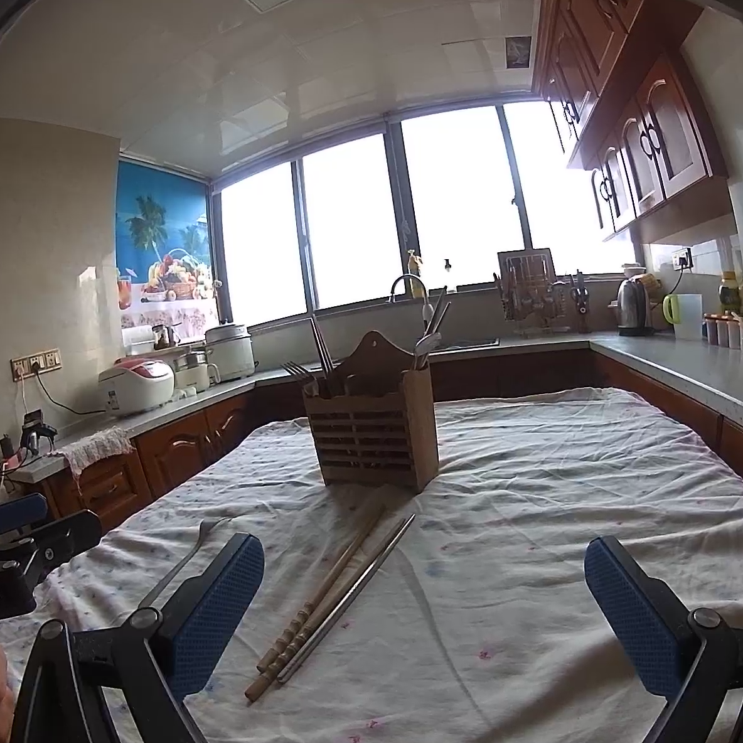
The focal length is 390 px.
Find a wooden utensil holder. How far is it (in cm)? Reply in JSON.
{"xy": [369, 438], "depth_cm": 45.0}
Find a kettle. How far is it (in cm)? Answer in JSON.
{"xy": [634, 303], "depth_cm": 127.6}
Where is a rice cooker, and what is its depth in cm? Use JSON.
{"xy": [136, 385], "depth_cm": 119.7}
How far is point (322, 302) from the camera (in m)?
2.282
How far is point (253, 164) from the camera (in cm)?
202.3
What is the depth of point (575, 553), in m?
0.277
